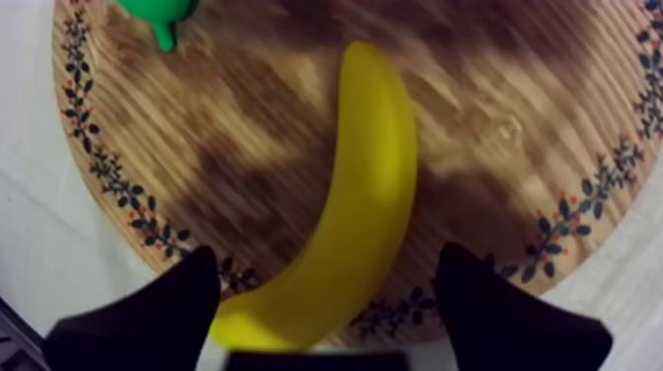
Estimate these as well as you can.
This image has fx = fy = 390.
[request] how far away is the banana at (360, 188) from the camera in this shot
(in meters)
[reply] The depth is 0.121 meters.
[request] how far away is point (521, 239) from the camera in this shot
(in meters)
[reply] The depth is 0.145 meters.
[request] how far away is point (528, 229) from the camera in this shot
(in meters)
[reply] The depth is 0.143 meters.
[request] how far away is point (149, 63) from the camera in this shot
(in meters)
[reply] The depth is 0.155 meters.
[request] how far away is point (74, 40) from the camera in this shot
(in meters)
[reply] The depth is 0.153 meters.
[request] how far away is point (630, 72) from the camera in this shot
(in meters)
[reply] The depth is 0.118 meters.
